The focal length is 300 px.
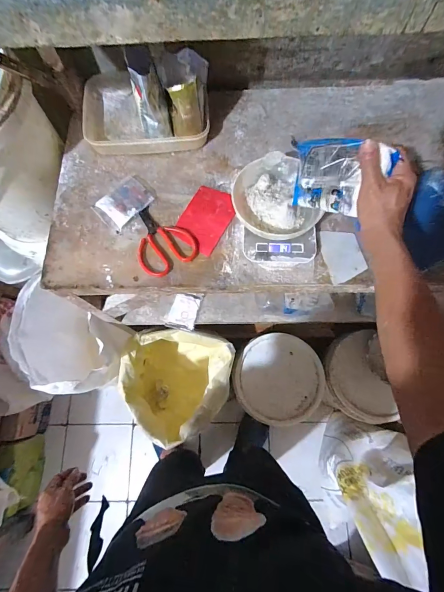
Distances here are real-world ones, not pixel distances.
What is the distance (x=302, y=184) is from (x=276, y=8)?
21.9 cm

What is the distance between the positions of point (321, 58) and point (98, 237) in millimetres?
636

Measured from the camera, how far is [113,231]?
0.627 meters

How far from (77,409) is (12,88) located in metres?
1.279

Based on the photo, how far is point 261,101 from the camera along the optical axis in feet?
2.365

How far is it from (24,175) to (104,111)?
0.804 ft

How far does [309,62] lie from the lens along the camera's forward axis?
0.688m

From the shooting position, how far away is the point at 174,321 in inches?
36.08

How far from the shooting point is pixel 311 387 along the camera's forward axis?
105.8 cm

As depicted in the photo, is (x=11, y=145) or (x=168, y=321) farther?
(x=168, y=321)

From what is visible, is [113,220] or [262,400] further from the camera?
[262,400]

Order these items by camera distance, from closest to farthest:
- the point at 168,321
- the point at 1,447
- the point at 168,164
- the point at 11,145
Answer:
1. the point at 11,145
2. the point at 168,164
3. the point at 168,321
4. the point at 1,447

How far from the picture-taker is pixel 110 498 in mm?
1289

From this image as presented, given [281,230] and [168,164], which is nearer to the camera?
[281,230]

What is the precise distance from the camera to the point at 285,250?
0.581 metres

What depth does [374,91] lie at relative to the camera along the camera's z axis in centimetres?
71.8

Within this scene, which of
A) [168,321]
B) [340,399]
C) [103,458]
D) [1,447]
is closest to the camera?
[168,321]

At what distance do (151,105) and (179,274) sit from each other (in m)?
0.329

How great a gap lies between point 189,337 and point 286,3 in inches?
32.66

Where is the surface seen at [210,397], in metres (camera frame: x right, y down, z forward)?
(-0.037, 0.316, 0.941)

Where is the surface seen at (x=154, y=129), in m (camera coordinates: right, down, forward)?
(-0.141, -0.349, 0.630)

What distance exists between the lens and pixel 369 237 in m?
0.415

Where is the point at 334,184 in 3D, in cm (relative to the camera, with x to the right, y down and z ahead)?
(17.3, -17.1, 46.3)
